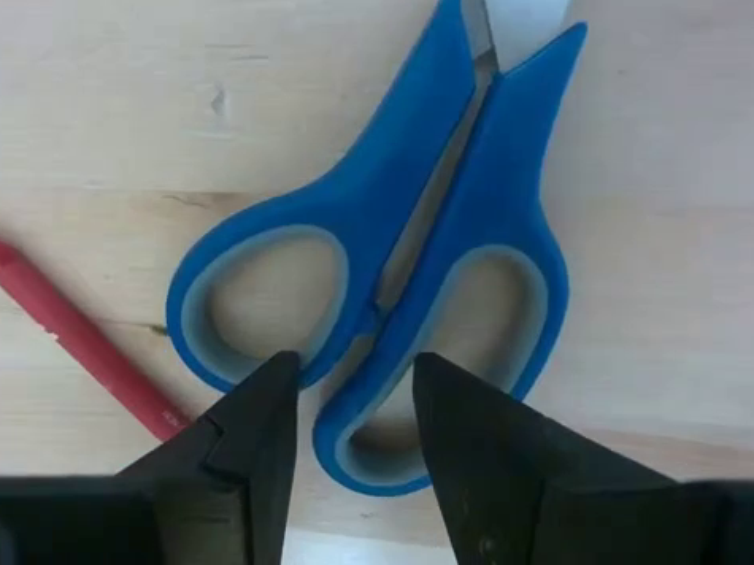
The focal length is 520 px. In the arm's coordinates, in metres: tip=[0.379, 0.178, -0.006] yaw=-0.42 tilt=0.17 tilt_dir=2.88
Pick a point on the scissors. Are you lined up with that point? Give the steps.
Scissors: at (491, 30)
Spot straight below the gripper: (357, 366)
Offset right in the picture ≈ 0.020 m
Offset up in the picture ≈ 0.065 m
Picture right, in the arm's axes = (cos(yaw), sin(yaw)) = (cos(-0.42), sin(-0.42)) = (0.913, -0.408)
Picture up, in the arm's axes = (-sin(yaw), cos(yaw)) = (0.408, 0.913)
Move = offset right × picture right + offset up × picture up = 0.020 × (0.913, -0.408) + 0.065 × (0.408, 0.913) = (0.045, 0.051) m
New position = tip + move = (0.379, 0.178) + (0.045, 0.051) = (0.424, 0.229) m
Distance to move = √(0.045² + 0.051²) = 0.068 m
Lined up (within 0.02 m)? 0.068 ≥ 0.02, so no
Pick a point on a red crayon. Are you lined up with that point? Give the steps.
Red crayon: at (5, 262)
Spot straight below the gripper: (357, 366)
Offset right in the picture ≈ -0.083 m
Offset up in the picture ≈ 0.017 m
Picture right, in the arm's axes = (cos(yaw), sin(yaw)) = (cos(-0.42), sin(-0.42)) = (0.913, -0.408)
Picture up, in the arm's axes = (-sin(yaw), cos(yaw)) = (0.408, 0.913)
Move = offset right × picture right + offset up × picture up = -0.083 × (0.913, -0.408) + 0.017 × (0.408, 0.913) = (-0.069, 0.049) m
New position = tip + move = (0.379, 0.178) + (-0.069, 0.049) = (0.310, 0.227) m
Distance to move = √((-0.069)² + 0.049²) = 0.085 m
Lined up (within 0.02 m)? 0.085 ≥ 0.02, so no
